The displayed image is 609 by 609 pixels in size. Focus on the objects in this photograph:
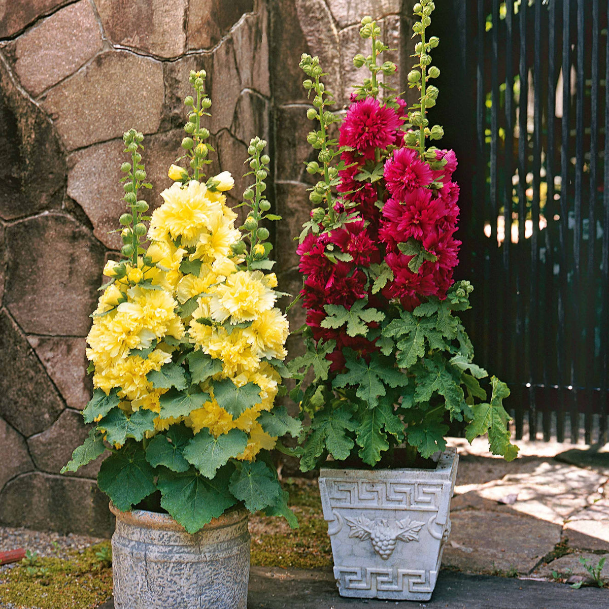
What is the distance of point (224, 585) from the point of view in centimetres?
191

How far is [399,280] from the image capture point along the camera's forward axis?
215cm

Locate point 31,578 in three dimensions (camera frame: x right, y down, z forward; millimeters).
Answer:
(-932, 938, 2391)

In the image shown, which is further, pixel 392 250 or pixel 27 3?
pixel 27 3

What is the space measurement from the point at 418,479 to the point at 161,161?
57.1 inches

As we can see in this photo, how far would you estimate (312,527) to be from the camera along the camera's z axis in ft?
9.47

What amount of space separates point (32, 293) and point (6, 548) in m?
0.97

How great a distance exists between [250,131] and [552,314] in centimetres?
166

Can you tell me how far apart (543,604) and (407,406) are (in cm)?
74

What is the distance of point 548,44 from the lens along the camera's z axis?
3221mm

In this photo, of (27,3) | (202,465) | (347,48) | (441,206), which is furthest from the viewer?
(347,48)

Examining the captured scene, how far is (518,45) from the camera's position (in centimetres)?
327

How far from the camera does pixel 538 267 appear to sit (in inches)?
130

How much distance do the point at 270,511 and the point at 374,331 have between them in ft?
2.20

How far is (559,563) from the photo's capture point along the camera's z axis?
2547 millimetres

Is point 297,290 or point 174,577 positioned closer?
point 174,577

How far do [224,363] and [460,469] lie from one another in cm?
229

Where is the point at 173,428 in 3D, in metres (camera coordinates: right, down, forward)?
(-0.36, 0.34, 1.92)

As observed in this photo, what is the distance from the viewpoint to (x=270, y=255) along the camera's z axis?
3250 millimetres

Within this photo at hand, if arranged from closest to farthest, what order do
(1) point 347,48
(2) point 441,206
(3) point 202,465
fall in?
1. (3) point 202,465
2. (2) point 441,206
3. (1) point 347,48

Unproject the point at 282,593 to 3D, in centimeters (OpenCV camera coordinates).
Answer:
(-7, 94, 228)

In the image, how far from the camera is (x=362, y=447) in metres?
2.18

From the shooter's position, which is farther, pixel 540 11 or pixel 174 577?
pixel 540 11
